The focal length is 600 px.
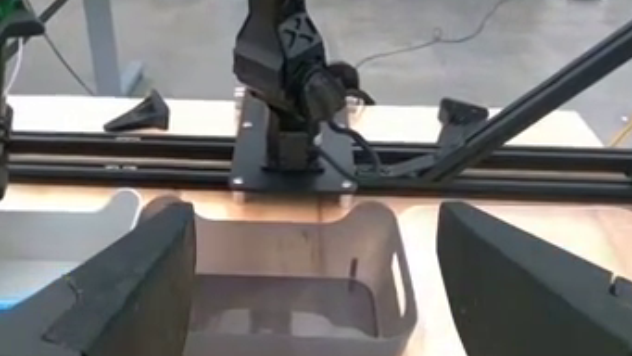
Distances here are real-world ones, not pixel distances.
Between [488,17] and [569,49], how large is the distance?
490 mm

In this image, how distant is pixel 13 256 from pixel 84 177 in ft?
0.39

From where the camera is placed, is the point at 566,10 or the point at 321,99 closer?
the point at 321,99

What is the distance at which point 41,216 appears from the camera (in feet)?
1.62

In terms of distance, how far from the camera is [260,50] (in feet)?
1.73

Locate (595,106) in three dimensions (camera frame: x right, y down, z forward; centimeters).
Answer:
(111.1, -29.0, 246.6)

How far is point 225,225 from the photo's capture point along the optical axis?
1.623 ft

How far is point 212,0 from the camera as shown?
3240mm

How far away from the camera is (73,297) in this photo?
6.9cm

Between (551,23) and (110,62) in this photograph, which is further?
(551,23)

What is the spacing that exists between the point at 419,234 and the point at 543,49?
2.70 m

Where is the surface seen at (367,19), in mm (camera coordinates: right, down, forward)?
(273, -854, 3198)

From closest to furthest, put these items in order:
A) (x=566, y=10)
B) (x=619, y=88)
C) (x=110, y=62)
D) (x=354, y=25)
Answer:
1. (x=110, y=62)
2. (x=619, y=88)
3. (x=354, y=25)
4. (x=566, y=10)

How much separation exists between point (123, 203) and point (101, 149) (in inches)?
7.41

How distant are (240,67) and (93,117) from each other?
25.3 centimetres

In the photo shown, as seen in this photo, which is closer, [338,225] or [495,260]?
[495,260]

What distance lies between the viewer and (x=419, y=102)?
2.50 meters

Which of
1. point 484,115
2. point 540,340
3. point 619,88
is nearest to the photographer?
point 540,340

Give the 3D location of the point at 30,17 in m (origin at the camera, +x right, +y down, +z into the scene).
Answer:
(-0.168, -0.094, 0.334)

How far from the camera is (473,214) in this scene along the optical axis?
0.330ft

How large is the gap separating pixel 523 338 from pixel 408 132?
63.4cm

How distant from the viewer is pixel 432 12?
10.860 ft

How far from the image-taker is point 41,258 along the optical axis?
51.3 centimetres
